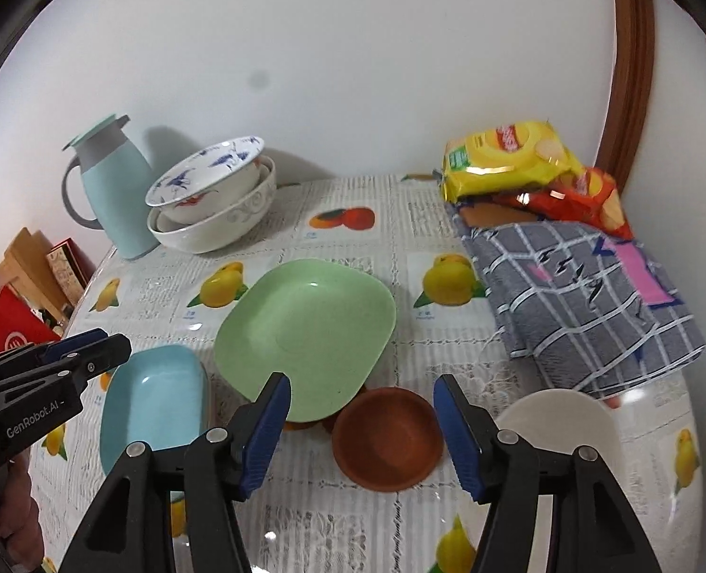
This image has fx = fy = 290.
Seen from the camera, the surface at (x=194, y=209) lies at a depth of 30 centimetres.
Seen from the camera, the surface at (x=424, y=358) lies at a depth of 23 centimetres.
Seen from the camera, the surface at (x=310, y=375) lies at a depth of 23 centimetres.
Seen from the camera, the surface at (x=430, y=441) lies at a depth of 17 centimetres.
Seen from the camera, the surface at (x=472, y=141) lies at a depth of 33 centimetres.
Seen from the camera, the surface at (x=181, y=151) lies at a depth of 41 centimetres.
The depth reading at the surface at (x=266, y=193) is 33 centimetres.
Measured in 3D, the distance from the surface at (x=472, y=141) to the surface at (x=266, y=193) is 27 centimetres.
